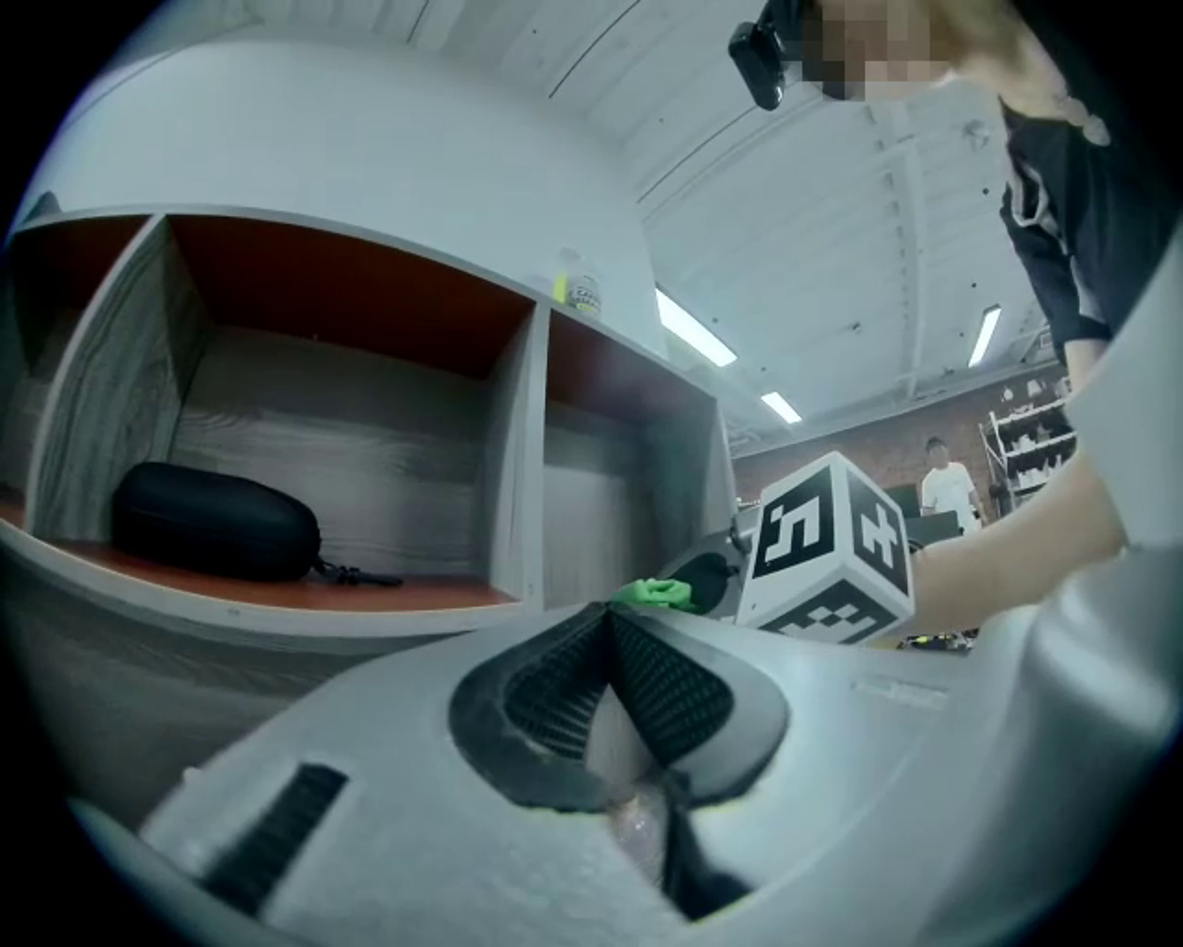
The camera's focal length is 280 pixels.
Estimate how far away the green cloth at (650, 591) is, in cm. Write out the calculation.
True span ≈ 5.5 cm
Edges: (622, 589), (691, 595)
Span in pixels = sqrt((691 - 622)^2 + (595 - 589)^2) = 69 px
Depth = focal length * true span / span in pixels = 280 * 5.5 / 69 = 22.3 cm
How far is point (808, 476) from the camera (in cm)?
12.9
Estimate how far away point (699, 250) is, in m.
1.563
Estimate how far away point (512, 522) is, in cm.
16.5
